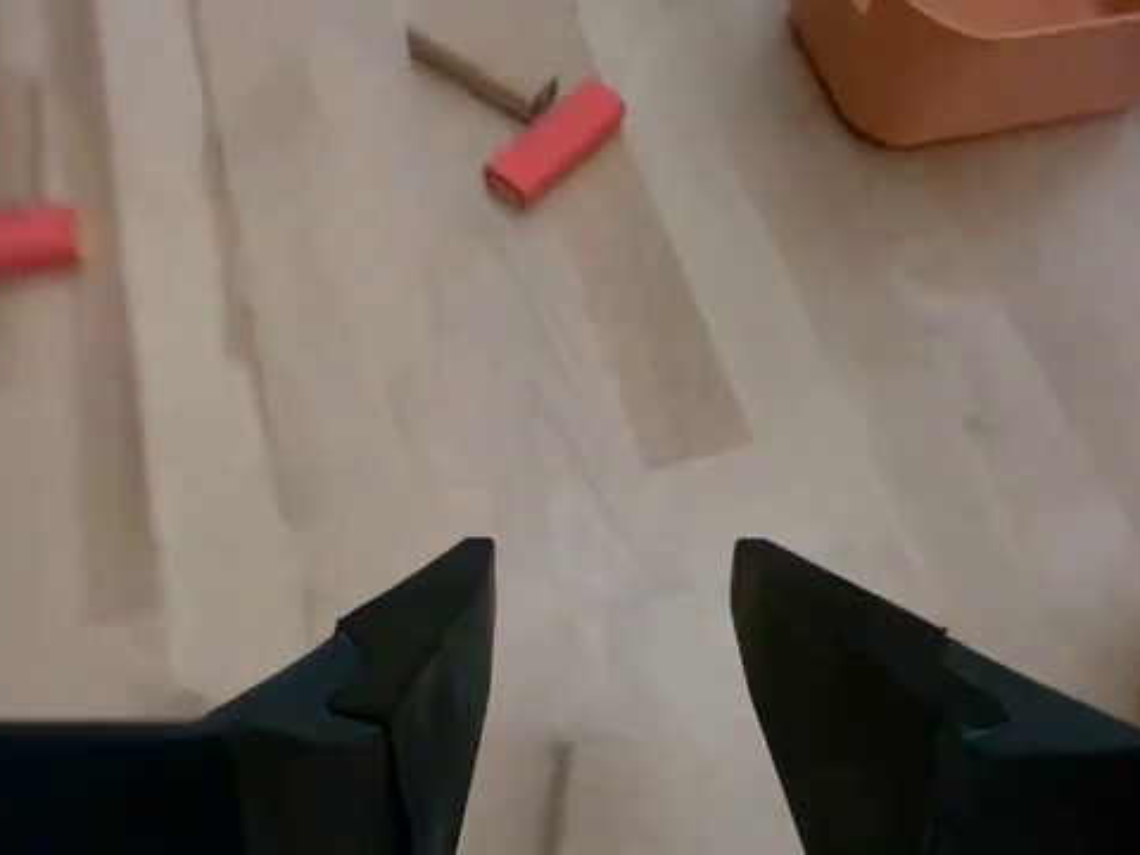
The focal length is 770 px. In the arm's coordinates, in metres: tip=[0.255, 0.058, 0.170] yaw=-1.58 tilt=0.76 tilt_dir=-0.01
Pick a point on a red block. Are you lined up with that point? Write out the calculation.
Red block: pixel (573, 129)
Going straight down, the gripper lands at: (573, 678)
Gap right in the image ≈ 0.001 m
Gap up in the image ≈ 0.241 m
Image right, in the arm's axes = (cos(yaw), sin(yaw)) = (cos(-1.58), sin(-1.58)) = (-0.009, -1.000)
Image up, in the arm's axes = (-sin(yaw), cos(yaw)) = (1.000, -0.009)
Move = gap right × image right + gap up × image up = 0.001 × (-0.009, -1.000) + 0.241 × (1.000, -0.009) = (0.241, -0.003) m
New position = tip + move = (0.255, 0.058) + (0.241, -0.003) = (0.496, 0.055) m
Distance to move = √(0.241² + (-0.003)²) = 0.241 m
Lined up (within 0.02 m)? 0.241 ≥ 0.02, so no
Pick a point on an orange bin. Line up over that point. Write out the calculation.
Orange bin: pixel (941, 70)
Going straight down, the gripper lands at: (573, 678)
Gap right in the image ≈ 0.156 m
Gap up in the image ≈ 0.244 m
Image right, in the arm's axes = (cos(yaw), sin(yaw)) = (cos(-1.58), sin(-1.58)) = (-0.009, -1.000)
Image up, in the arm's axes = (-sin(yaw), cos(yaw)) = (1.000, -0.009)
Move = gap right × image right + gap up × image up = 0.156 × (-0.009, -1.000) + 0.244 × (1.000, -0.009) = (0.243, -0.158) m
New position = tip + move = (0.255, 0.058) + (0.243, -0.158) = (0.498, -0.100) m
Distance to move = √(0.243² + (-0.158)²) = 0.290 m
Lined up already (within 0.02 m)? 0.290 ≥ 0.02, so no
